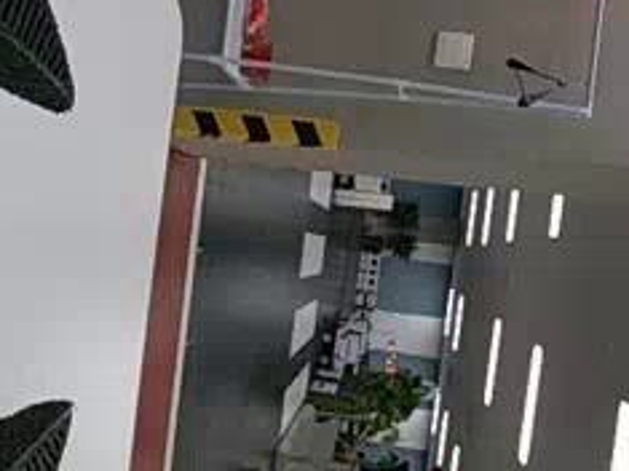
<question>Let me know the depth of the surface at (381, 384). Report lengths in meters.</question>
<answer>9.192m</answer>
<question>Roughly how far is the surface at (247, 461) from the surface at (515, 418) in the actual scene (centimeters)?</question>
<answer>346.8cm</answer>
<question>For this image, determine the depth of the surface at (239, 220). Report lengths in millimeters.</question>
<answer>4223mm</answer>
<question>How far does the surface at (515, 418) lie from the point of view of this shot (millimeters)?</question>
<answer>6927mm</answer>
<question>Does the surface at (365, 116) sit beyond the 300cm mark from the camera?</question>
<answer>No</answer>
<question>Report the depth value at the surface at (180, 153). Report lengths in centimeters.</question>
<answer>289.8cm</answer>
